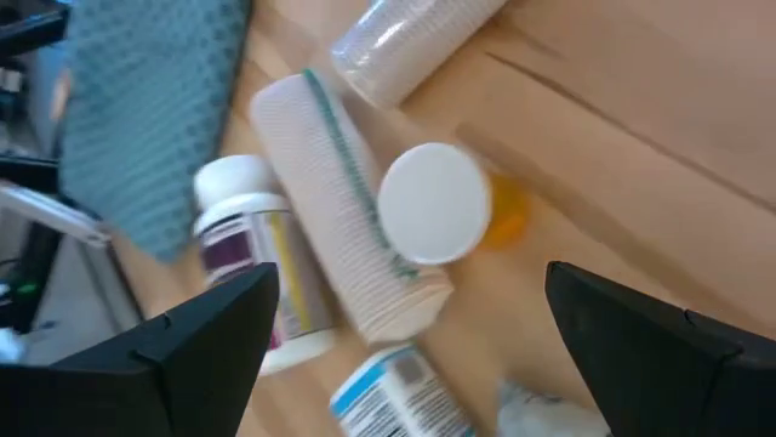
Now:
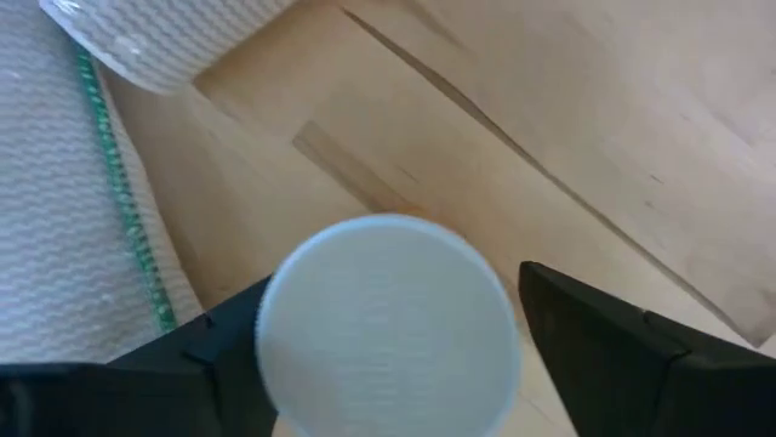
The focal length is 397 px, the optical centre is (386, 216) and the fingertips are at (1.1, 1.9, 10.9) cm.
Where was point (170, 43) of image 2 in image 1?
[390, 82]
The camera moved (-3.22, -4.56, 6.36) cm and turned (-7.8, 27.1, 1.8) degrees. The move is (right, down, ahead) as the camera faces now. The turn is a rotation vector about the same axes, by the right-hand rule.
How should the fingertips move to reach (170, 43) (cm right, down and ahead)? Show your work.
Same point in image 1: (390, 82)
Lens distortion: small
Without the rotation = (390, 82) rotated by (7.8, -27.1, -1.8) degrees = (175, -1)
Parallax in y = -1 - 43 = -44 px
Pixels from centre = -1 - 216 = -217 px
Depth = (focal length * move down - pixels from centre * move ahead) / parallax = (397 * (-4.56) - (-217) * 6.36) / (-44) = (-1810.32 - (-1380.12)) / (-44) = -430.2 / (-44) = 9.8 cm
Right of the camera = (x - centre x) * depth / focal length = (170 - 386) * 9.8 / 397 = -5.3 cm
Down from the camera = (y - centre y) * depth / focal length = (43 - 216) * 9.8 / 397 = -4.3 cm
From the fingertips = (right, down, depth) - fingertips = (-5.3, -4.3, 9.8) - (1.1, 1.9, 10.9) = (-6.4, -6.2, -1.1) cm
Between the fingers? no
